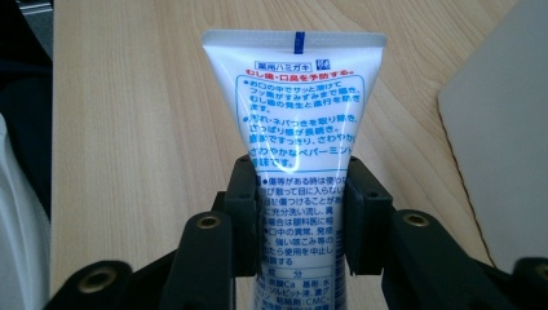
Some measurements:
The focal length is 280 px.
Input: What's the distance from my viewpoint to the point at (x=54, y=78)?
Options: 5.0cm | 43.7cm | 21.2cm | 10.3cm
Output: 21.2cm
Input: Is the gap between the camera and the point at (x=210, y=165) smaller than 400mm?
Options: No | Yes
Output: Yes
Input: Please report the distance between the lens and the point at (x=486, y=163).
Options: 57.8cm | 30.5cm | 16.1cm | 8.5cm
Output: 16.1cm
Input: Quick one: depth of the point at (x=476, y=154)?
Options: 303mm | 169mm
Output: 169mm
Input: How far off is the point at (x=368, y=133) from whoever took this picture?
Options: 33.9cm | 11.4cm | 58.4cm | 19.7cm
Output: 19.7cm
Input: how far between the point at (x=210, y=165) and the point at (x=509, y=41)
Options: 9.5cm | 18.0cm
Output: 18.0cm
